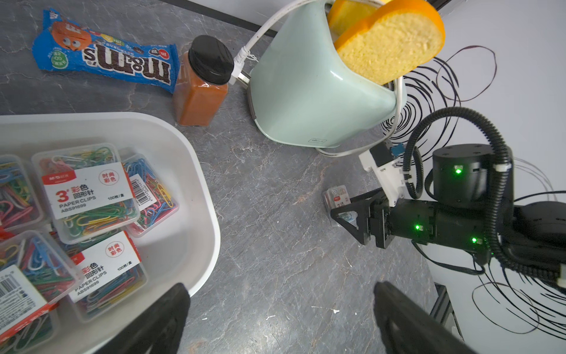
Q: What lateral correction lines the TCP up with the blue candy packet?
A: 21.6 centimetres to the left
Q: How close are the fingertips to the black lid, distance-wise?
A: roughly 19.9 centimetres
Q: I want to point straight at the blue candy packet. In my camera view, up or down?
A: up
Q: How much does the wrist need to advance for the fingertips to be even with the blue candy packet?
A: roughly 17.5 centimetres
